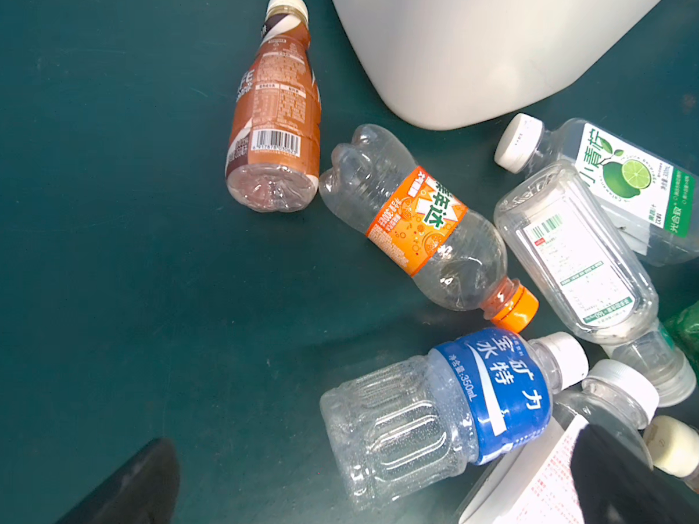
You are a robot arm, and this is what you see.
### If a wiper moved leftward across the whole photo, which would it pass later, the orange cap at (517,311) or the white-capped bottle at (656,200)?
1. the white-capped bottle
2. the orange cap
2. the orange cap

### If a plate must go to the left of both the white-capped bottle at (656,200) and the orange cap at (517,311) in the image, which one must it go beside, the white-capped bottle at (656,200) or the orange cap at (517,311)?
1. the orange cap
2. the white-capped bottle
1. the orange cap

